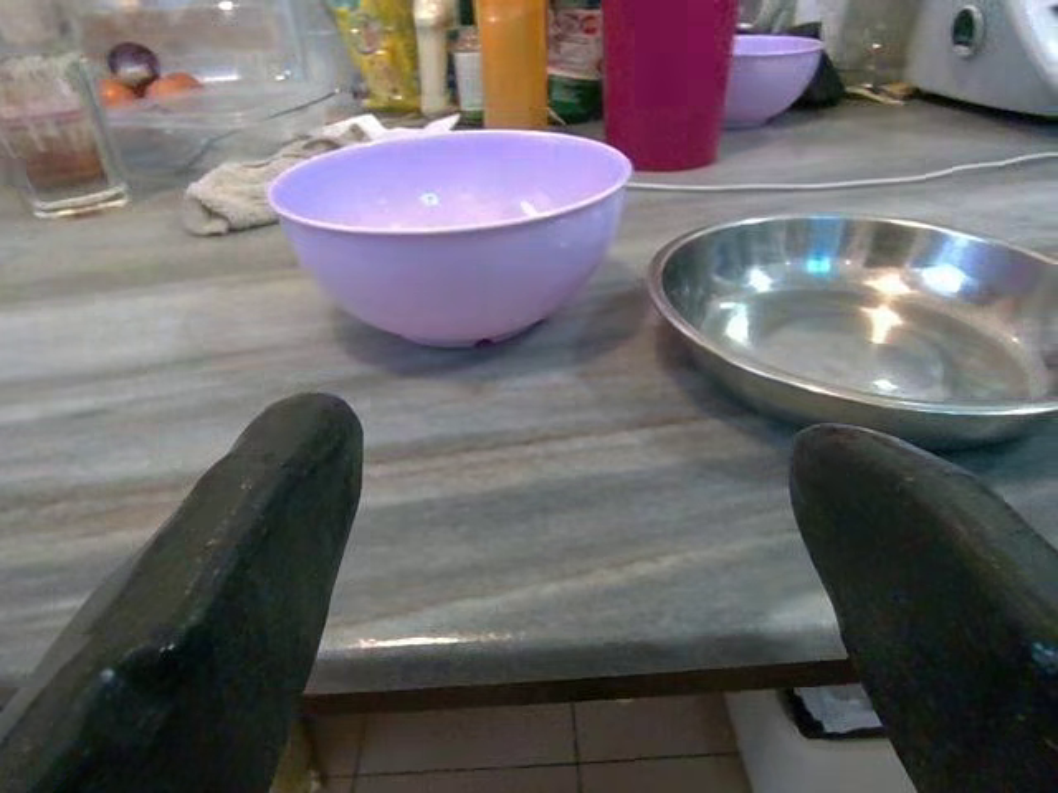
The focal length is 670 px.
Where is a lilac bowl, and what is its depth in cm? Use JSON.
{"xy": [450, 238], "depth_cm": 21.4}
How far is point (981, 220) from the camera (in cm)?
37.9
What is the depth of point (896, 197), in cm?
41.6
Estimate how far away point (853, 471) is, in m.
0.087
